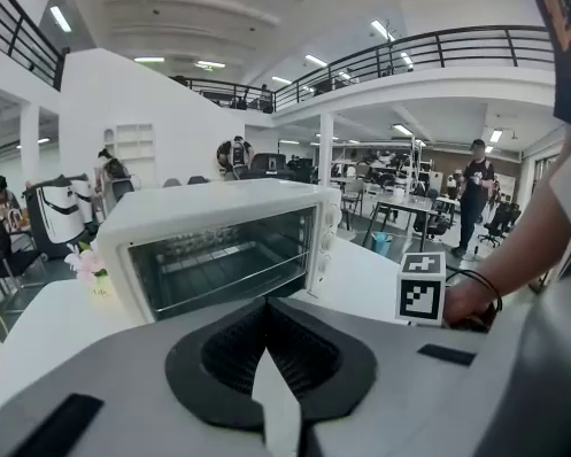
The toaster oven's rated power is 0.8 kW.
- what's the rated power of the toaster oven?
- 0.8 kW
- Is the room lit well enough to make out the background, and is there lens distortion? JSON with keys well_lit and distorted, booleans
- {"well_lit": true, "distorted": true}
- what's the real distance point [378, 130] to point [231, 128]
- roughly 4132 mm
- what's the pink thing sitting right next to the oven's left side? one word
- Flowers
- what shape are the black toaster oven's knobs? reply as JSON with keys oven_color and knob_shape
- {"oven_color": "white, not black", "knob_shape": "round"}
- Measure the straight-line distance from point [363, 186] to the oven near [223, 247].
- roughly 3682 mm
